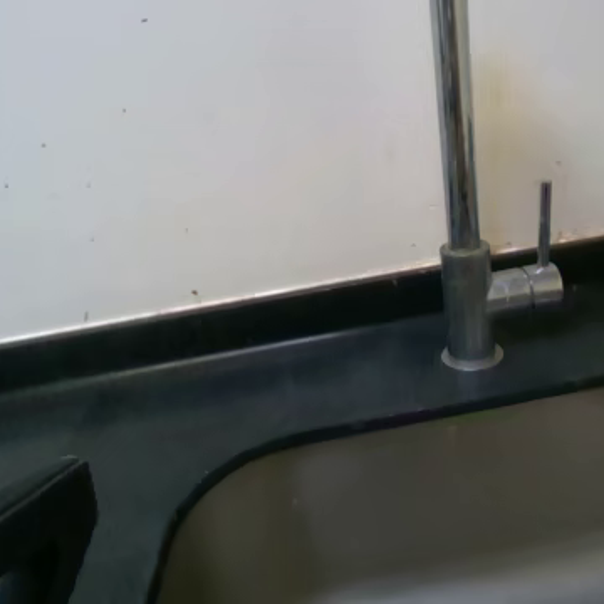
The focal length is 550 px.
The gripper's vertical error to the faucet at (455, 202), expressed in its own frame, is 4.8 cm down.
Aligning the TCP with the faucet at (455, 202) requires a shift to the right.
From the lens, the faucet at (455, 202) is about 40.8 cm away.
